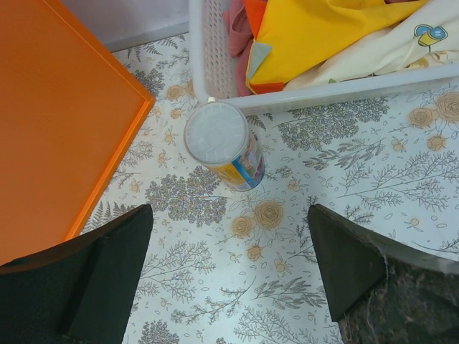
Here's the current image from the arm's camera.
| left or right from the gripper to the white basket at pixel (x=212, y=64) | Left |
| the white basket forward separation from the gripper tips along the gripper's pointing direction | 0.27 m |
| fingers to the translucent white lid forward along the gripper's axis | 0.12 m |
